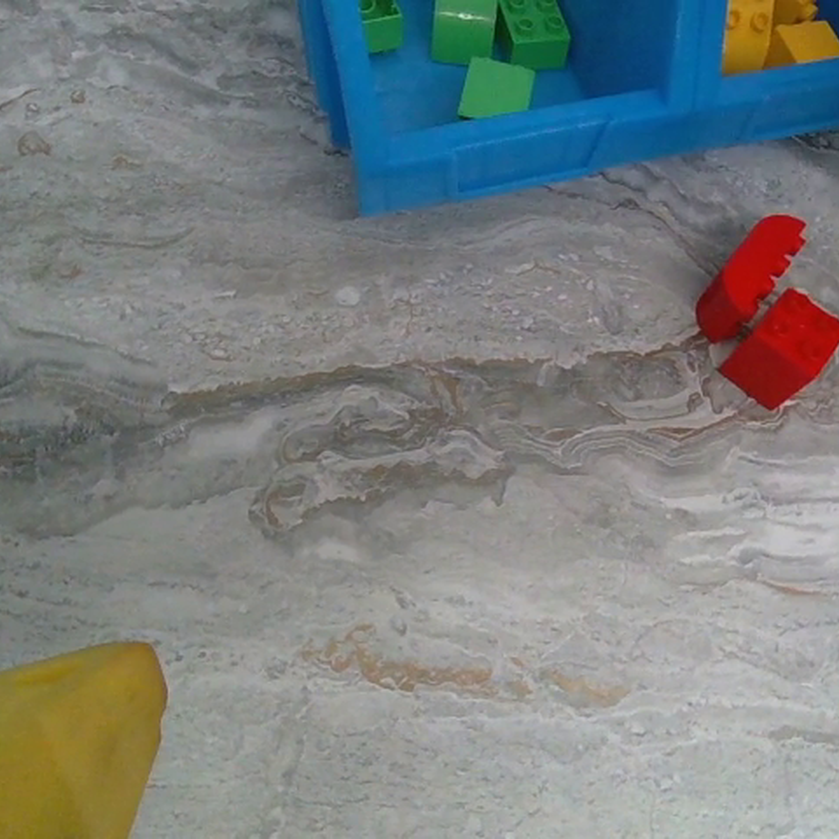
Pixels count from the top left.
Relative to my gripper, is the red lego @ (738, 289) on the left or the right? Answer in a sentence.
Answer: Relative to my fingers, the red lego @ (738, 289) is on my right.
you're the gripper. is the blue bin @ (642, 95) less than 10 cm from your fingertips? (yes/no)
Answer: no
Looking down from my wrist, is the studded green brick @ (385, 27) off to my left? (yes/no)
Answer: yes
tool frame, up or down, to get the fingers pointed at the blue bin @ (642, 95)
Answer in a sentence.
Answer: In the tool frame, pointing straight at the blue bin @ (642, 95) requires the gripper to move up.
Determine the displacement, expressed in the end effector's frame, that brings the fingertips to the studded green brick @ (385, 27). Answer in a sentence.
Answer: The hand-frame displacement from the fingertips to the studded green brick @ (385, 27) is 5.9 cm to the left, 10.3 cm up and 32.3 cm forward.
